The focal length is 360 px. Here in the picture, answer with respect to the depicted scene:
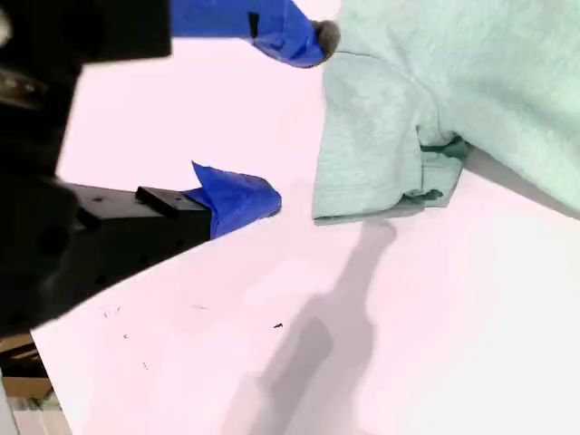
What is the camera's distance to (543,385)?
0.095 m

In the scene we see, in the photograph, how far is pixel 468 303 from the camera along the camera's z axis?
0.110 metres
